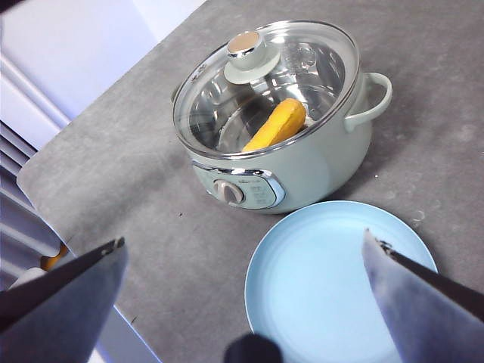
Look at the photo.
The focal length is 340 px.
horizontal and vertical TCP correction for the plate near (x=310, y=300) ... 6.8 centimetres right, 18.7 centimetres down.
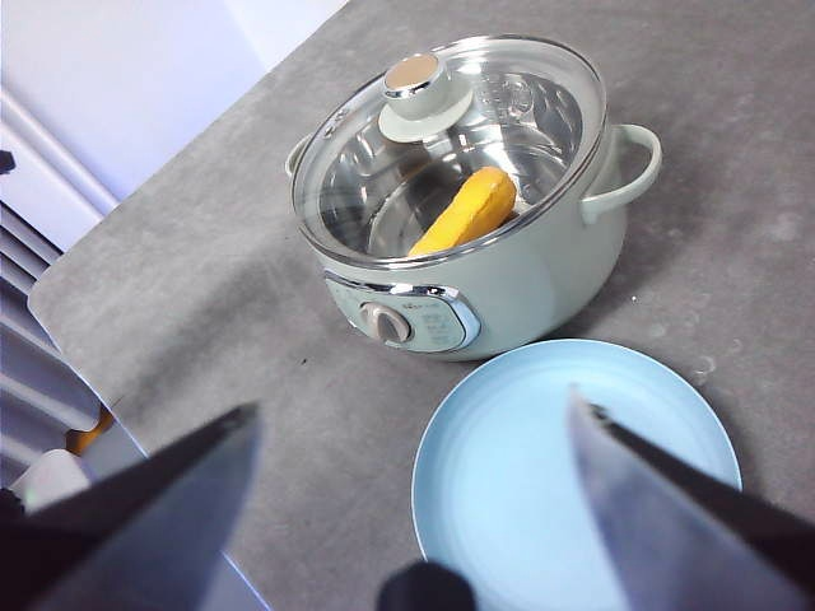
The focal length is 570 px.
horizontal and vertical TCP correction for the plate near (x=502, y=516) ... 5.5 centimetres right, 19.4 centimetres down.
